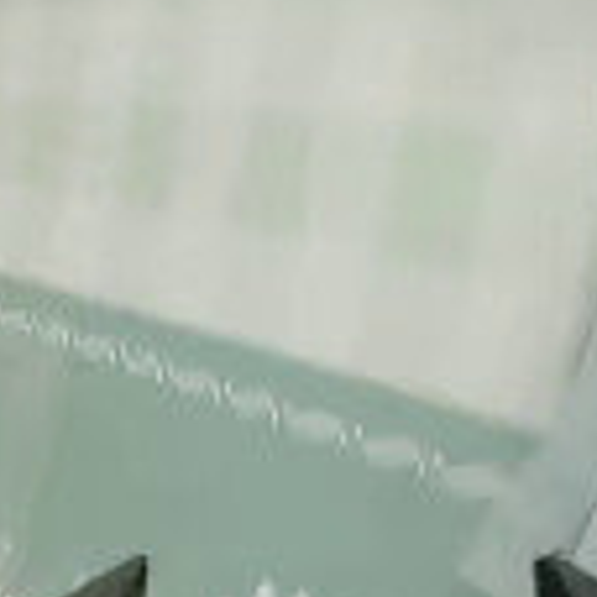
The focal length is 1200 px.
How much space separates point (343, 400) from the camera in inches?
15.22

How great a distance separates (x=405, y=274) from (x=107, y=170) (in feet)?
0.605

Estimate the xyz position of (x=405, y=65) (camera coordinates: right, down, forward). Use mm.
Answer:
(34, -73, 382)

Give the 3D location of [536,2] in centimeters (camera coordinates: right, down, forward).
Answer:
(6.8, -8.4, 34.4)

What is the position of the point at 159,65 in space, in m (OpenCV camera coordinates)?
(-0.055, -0.093, 0.488)

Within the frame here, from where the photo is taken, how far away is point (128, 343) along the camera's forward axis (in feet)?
1.591

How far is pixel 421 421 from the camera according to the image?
36.0 cm

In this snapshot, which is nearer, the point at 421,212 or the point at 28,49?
the point at 421,212

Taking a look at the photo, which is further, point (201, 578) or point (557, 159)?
point (201, 578)

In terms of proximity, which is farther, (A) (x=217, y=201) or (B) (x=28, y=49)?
(B) (x=28, y=49)

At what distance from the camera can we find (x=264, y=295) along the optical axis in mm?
423

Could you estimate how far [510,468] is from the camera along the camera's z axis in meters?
0.333

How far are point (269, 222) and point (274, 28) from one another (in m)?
0.070

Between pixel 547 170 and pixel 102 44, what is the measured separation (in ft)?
0.835

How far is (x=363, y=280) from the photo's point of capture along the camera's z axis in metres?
0.386

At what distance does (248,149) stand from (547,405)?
16.4 cm

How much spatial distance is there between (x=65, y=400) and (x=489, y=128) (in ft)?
0.799

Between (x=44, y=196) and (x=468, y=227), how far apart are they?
0.256 metres

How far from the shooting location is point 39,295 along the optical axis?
54.2 centimetres

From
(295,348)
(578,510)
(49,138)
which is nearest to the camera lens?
(578,510)

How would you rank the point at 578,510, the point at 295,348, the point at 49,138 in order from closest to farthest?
the point at 578,510 < the point at 295,348 < the point at 49,138

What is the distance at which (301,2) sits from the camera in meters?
0.424

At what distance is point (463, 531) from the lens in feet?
1.125
